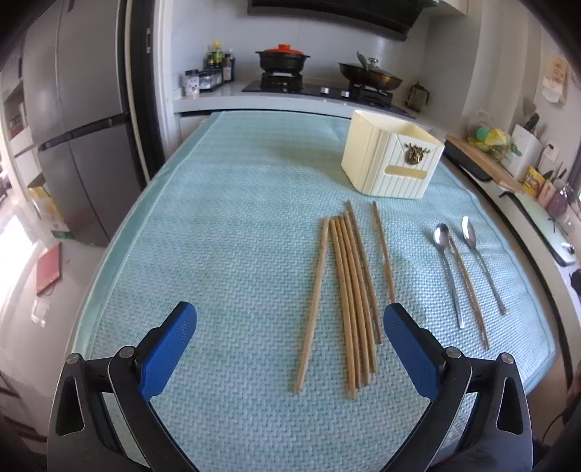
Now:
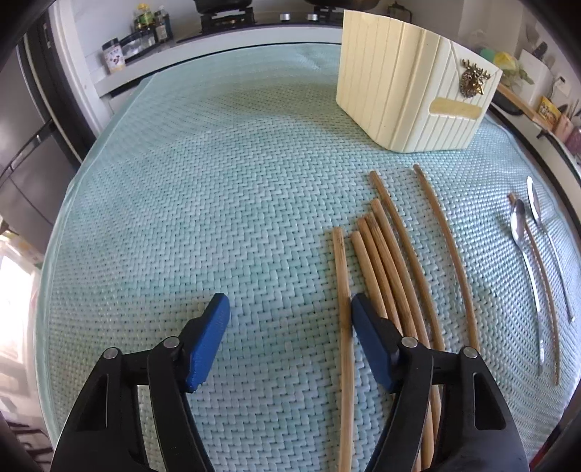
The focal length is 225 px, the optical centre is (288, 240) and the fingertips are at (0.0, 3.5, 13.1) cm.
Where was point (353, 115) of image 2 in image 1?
[347, 173]
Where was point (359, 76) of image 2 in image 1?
[352, 152]
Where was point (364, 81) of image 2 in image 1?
[354, 155]
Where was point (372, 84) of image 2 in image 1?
[356, 157]
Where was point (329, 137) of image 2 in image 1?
[331, 182]
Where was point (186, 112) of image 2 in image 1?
[252, 151]
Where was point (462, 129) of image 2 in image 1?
[412, 184]
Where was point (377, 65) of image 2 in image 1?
[360, 147]
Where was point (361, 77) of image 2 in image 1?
[352, 153]
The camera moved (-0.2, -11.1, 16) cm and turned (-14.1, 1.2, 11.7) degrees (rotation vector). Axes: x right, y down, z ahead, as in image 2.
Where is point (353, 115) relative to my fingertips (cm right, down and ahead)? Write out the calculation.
Match in image 1: (347, 173)
Lens distortion: too large to triangulate
Estimated depth ≈ 20.8 cm
Right of the camera ≈ 7.0 cm
Down from the camera ≈ -13.5 cm
Offset = (right, down, depth) − fingertips = (7.0, -13.5, 20.8) − (0.0, 3.5, 13.1) = (7.0, -17.0, 7.7) cm
Is that point where the fingertips would close? no
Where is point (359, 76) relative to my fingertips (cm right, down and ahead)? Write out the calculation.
Match in image 1: (352, 152)
Lens distortion: too large to triangulate
Estimated depth ≈ 16.9 cm
Right of the camera ≈ 7.0 cm
Down from the camera ≈ -16.1 cm
Offset = (right, down, depth) − fingertips = (7.0, -16.1, 16.9) − (0.0, 3.5, 13.1) = (7.0, -19.6, 3.8) cm
Is that point where the fingertips would close? no
